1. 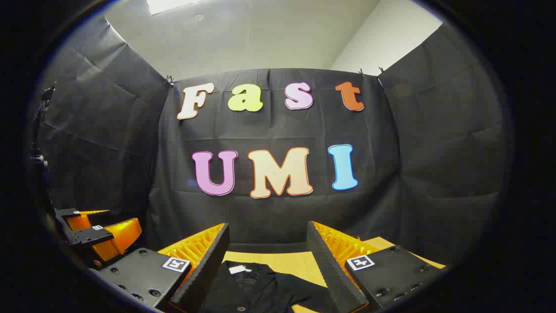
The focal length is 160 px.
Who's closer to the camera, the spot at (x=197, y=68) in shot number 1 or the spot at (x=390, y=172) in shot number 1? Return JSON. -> {"result": "spot at (x=390, y=172) in shot number 1"}
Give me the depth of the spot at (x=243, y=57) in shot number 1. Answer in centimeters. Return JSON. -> {"result_cm": 206.6}
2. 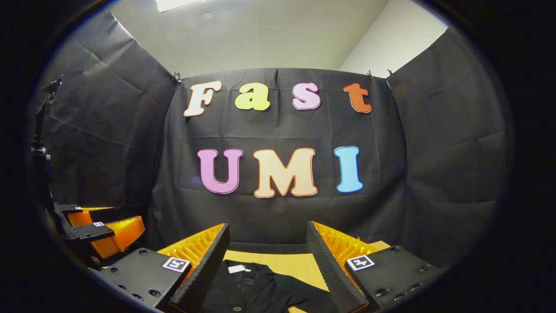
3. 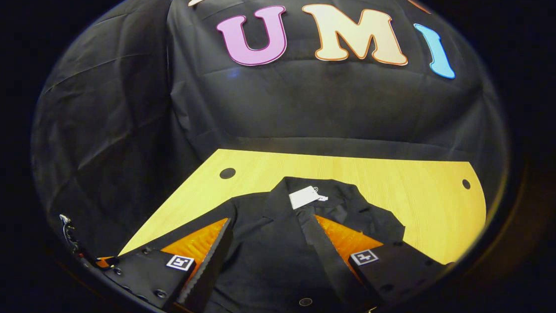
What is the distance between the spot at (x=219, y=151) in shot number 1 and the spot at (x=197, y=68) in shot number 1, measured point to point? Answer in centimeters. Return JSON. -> {"result_cm": 219.5}
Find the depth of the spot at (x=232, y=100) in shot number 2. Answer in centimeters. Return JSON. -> {"result_cm": 104.4}
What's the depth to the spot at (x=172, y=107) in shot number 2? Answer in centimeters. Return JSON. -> {"result_cm": 98.7}
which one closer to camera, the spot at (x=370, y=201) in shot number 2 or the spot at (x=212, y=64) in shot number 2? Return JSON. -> {"result": "spot at (x=370, y=201) in shot number 2"}
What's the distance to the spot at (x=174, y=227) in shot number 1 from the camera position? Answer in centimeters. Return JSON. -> {"result_cm": 82.4}
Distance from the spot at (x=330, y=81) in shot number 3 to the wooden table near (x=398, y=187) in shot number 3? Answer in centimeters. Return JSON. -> {"result_cm": 45.2}
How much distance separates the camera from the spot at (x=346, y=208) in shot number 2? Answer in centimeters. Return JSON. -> {"result_cm": 81.7}
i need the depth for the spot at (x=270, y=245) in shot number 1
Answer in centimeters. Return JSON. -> {"result_cm": 81.3}
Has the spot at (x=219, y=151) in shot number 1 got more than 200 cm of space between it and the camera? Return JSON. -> {"result": false}
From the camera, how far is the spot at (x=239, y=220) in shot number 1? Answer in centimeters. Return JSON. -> {"result_cm": 84.8}
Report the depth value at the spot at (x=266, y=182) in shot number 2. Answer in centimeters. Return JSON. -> {"result_cm": 87.8}
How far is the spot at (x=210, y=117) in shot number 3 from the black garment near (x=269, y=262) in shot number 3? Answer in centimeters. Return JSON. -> {"result_cm": 76.1}
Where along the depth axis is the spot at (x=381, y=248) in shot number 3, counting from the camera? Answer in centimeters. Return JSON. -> {"result_cm": 7.0}
